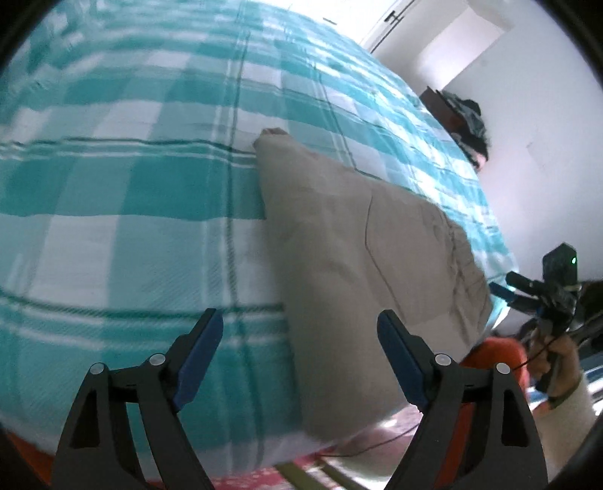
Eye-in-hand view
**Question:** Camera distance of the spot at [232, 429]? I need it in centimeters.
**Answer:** Its depth is about 10.6 cm.

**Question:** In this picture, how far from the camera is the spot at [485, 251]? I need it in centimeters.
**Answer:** 46.4 cm.

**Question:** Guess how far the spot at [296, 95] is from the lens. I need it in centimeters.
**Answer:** The camera is 32.9 cm from the spot at [296, 95].

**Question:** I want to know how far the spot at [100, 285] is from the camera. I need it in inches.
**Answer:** About 4.5 in.

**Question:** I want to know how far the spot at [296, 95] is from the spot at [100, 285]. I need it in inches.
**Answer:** Roughly 14.9 in in a straight line.

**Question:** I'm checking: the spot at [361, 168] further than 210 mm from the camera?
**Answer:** yes

